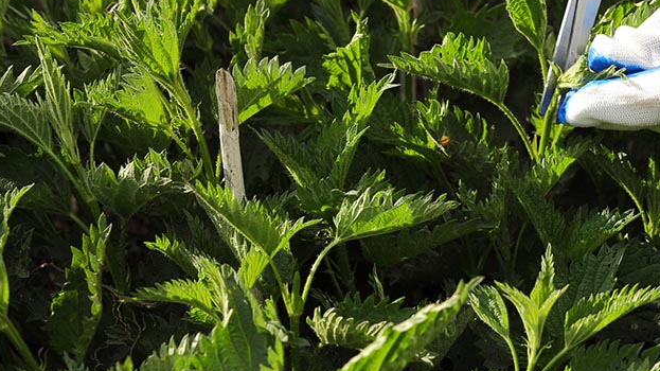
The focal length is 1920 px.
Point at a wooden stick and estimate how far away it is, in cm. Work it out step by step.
Position in the image: (230, 133)
Edge pixels: (223, 70), (237, 200)
Span in pixels = √((237 - 223)² + (200 - 70)²) = 131 px
Real span ≈ 5.5 cm
Depth = focal length · real span / span in pixels = 1920 · 5.5 / 131 = 80.6 cm
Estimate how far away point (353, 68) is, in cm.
85.8
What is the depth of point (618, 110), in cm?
84.4
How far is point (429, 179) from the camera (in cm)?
88.6
